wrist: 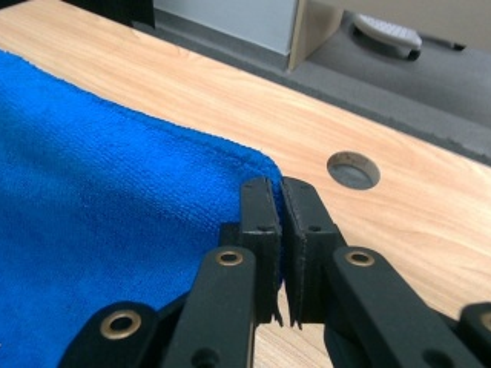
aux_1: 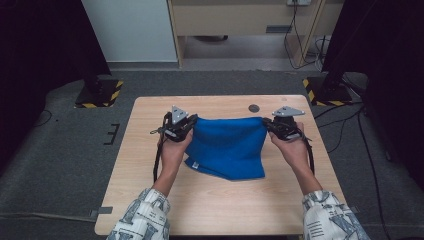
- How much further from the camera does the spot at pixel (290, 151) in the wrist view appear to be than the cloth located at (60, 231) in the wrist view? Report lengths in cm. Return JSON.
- {"estimate_cm": 16.4}
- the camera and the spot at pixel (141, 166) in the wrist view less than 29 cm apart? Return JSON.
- {"estimate": true}
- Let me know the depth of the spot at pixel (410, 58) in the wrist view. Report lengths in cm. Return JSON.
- {"estimate_cm": 167.4}
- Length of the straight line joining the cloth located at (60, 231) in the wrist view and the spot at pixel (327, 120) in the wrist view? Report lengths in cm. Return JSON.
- {"estimate_cm": 28.4}
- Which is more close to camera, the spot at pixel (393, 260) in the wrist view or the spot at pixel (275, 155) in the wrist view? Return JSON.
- {"estimate": "spot at pixel (393, 260) in the wrist view"}
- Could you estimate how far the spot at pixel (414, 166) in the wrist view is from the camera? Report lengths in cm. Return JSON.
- {"estimate_cm": 32.2}
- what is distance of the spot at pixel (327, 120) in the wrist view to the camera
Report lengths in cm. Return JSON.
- {"estimate_cm": 36.1}
